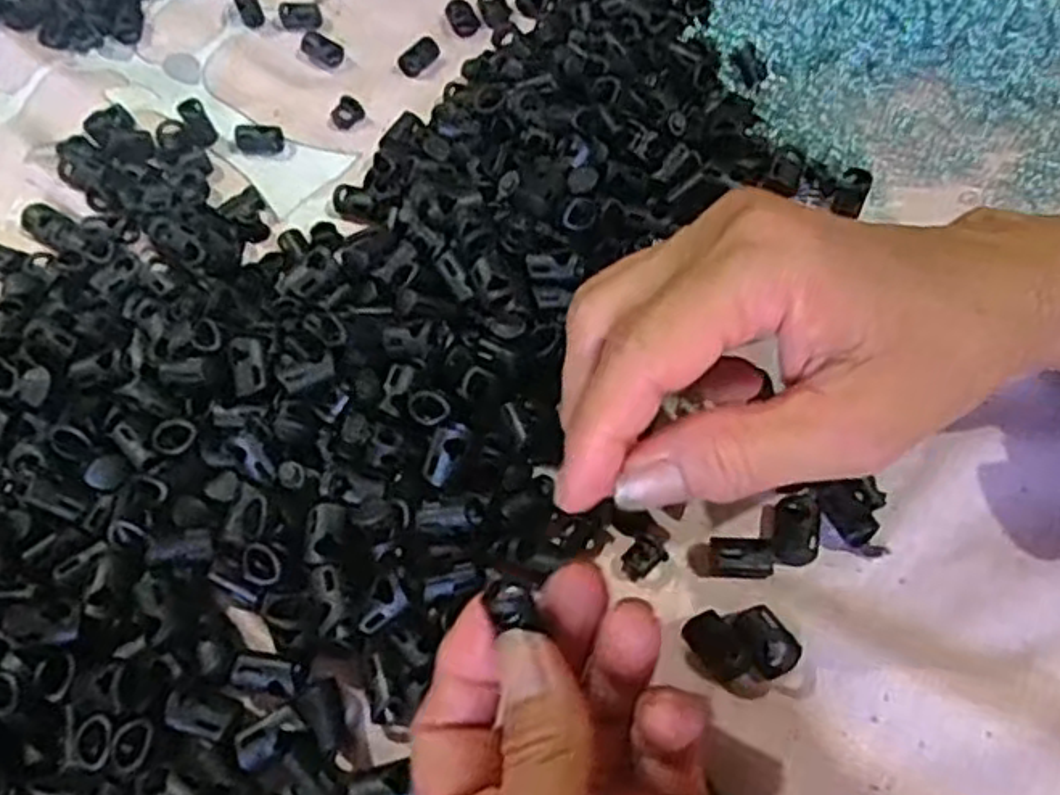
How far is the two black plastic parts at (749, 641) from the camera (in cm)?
26.5
